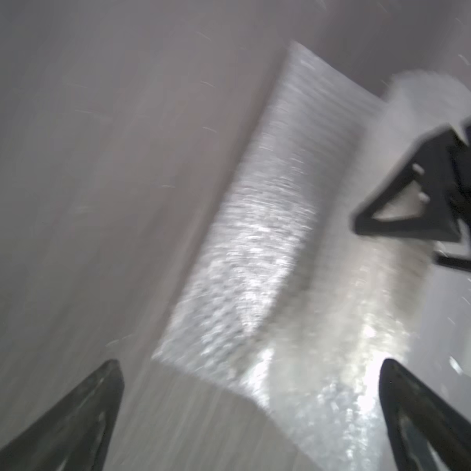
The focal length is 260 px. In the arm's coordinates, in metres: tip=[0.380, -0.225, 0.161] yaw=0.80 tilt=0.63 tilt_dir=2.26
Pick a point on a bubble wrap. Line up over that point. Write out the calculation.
Bubble wrap: pixel (297, 308)
Where the gripper would land: (230, 315)
Error right in the picture ≈ 0.062 m
Error up in the picture ≈ 0.005 m
Picture right, in the arm's axes = (cos(yaw), sin(yaw)) = (cos(0.80), sin(0.80)) = (0.697, 0.717)
Picture up, in the arm's axes = (-sin(yaw), cos(yaw)) = (-0.717, 0.697)
Move = error right × picture right + error up × picture up = 0.062 × (0.697, 0.717) + 0.005 × (-0.717, 0.697) = (0.040, 0.048) m
New position = tip + move = (0.380, -0.225) + (0.040, 0.048) = (0.420, -0.177) m
Length of the move = √(0.040² + 0.048²) = 0.062 m
Already lined up (within 0.02 m)? 0.062 ≥ 0.02, so no
